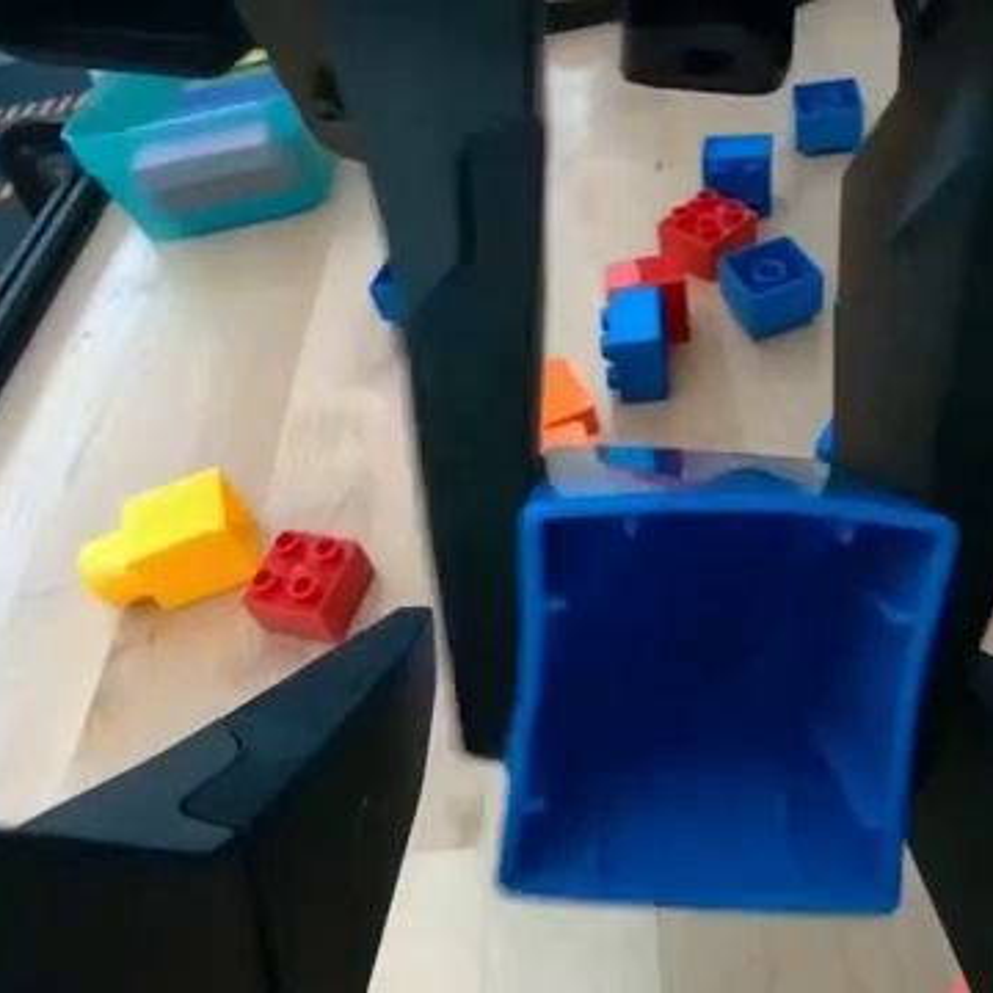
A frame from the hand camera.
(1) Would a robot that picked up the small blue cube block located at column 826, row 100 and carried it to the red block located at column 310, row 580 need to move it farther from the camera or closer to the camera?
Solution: closer
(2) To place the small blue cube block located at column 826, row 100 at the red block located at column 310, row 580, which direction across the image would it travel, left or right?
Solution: left
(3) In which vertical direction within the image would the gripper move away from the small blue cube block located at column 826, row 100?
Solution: down
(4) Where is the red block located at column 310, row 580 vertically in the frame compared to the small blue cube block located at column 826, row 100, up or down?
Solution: down
